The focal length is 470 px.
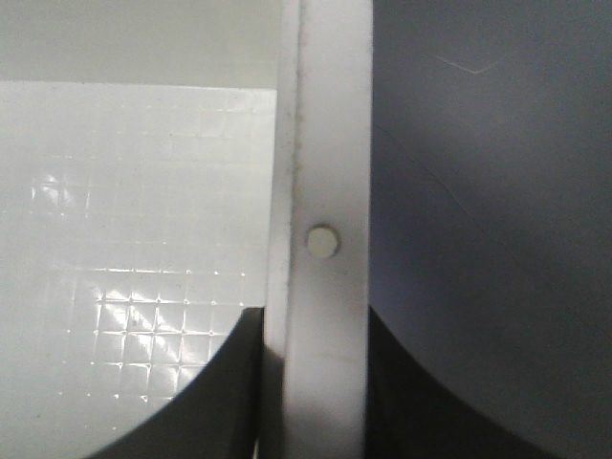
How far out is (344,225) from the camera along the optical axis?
86mm

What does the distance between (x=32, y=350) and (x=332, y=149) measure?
28.1cm

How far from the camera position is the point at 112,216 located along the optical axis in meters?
0.33

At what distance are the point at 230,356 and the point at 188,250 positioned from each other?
0.23m

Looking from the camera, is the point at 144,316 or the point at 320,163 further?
the point at 144,316

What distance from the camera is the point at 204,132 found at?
353mm

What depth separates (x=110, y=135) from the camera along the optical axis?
1.179ft

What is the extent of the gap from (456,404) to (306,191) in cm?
4.3

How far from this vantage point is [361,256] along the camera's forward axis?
0.09 metres

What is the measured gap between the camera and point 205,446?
0.199ft

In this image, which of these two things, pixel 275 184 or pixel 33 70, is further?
pixel 33 70

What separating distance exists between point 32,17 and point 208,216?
14.8 cm

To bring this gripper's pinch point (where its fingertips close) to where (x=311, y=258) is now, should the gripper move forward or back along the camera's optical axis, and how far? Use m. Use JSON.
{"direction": "back", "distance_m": 0.036}

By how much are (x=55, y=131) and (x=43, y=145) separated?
0.01 m

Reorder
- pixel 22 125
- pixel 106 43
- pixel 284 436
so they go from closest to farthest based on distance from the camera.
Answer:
pixel 284 436 < pixel 106 43 < pixel 22 125

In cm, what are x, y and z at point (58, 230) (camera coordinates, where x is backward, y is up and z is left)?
(-32.3, -1.3, 16.7)

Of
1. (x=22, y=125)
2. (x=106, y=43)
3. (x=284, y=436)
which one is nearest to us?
(x=284, y=436)

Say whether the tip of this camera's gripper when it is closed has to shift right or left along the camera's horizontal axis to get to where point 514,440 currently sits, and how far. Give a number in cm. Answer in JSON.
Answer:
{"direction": "right", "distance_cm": 2.7}

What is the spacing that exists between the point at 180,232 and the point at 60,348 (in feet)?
0.33

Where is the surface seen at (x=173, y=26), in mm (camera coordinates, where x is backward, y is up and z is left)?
(-243, 95, 67)

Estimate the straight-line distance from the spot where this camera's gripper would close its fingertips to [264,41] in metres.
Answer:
0.18

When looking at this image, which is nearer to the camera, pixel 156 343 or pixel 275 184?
pixel 275 184

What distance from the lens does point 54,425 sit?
0.908 feet

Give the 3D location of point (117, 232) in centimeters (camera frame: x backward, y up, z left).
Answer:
(-32.1, -1.4, 12.6)

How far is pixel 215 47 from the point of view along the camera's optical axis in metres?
0.27

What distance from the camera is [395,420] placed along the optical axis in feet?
0.22

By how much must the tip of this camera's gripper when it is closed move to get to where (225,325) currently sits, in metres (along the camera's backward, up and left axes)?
(-0.169, -0.039, 0.049)
